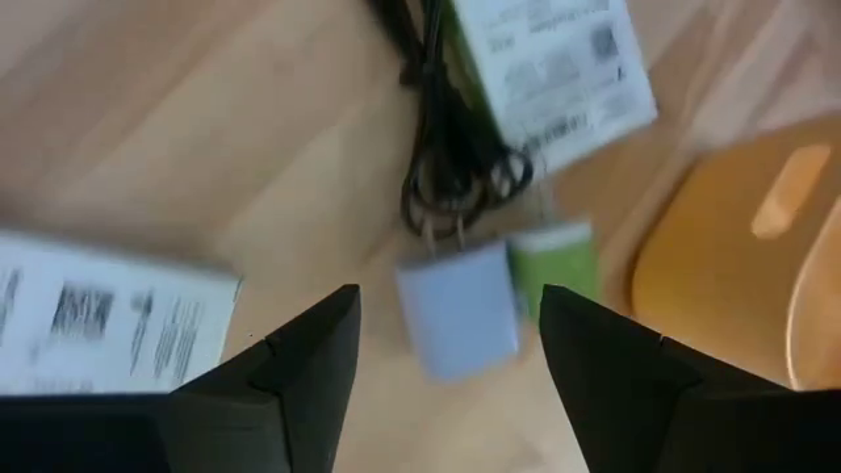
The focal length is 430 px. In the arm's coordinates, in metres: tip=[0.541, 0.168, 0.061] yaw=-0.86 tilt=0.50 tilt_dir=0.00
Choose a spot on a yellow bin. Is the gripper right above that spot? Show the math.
Yellow bin: pixel (737, 289)
Where the gripper would land: (400, 288)
Error right in the image: about 0.118 m
Error up in the image: about 0.000 m
Image right, in the arm's axes = (cos(yaw), sin(yaw)) = (cos(-0.86), sin(-0.86)) = (0.652, -0.758)
Image up, in the arm's axes = (-sin(yaw), cos(yaw)) = (0.758, 0.652)
Move = error right * image right + error up * image up = 0.118 * (0.652, -0.758) + 0.000 * (0.758, 0.652) = (0.077, -0.089) m
Goal = tip + move = (0.541, 0.168) + (0.077, -0.089) = (0.618, 0.079) m
Distance to move = sqrt(0.077^2 + (-0.089)^2) = 0.118 m
Lined up (within 0.02 m)? 0.118 >= 0.02, so no
